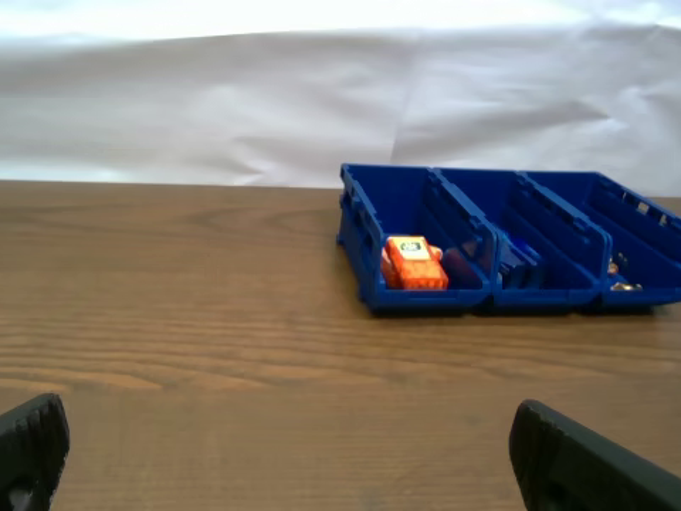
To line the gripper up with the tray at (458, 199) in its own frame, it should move 143 mm to the right and 67 mm down.
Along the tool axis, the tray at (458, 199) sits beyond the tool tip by 339 mm.
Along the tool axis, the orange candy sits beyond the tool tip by 284 mm.
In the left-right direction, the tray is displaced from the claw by 143 mm to the right.
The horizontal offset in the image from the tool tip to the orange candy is 95 mm to the right.
